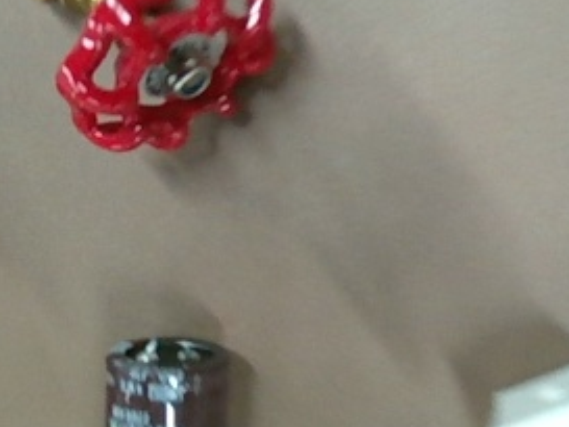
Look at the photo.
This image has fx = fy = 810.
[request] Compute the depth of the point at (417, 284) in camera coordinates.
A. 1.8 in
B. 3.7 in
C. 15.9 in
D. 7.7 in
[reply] D
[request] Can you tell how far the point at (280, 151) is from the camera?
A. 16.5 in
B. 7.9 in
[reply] B
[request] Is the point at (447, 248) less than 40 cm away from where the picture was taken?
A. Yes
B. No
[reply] A
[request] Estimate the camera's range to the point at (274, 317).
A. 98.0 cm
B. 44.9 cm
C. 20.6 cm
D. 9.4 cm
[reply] C
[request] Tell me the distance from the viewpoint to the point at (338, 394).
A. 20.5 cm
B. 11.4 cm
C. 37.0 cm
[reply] A
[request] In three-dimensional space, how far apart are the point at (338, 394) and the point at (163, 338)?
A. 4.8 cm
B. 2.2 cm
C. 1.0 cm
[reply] A
